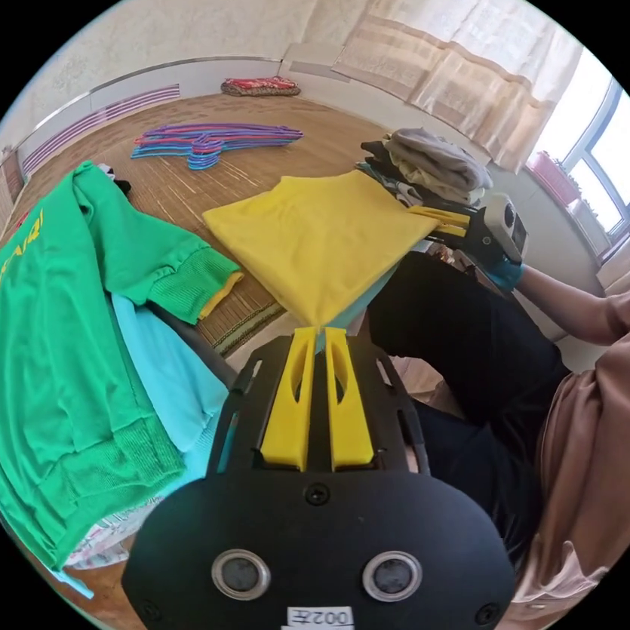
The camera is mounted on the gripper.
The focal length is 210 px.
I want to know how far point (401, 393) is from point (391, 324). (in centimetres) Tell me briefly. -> About 35.6 centimeters, straight-line.
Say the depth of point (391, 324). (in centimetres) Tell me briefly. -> Roughly 41.1 centimeters.
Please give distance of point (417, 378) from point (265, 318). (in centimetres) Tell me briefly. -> Looks like 87.1 centimeters.
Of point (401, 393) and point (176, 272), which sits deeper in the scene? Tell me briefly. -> Point (176, 272) is further away.
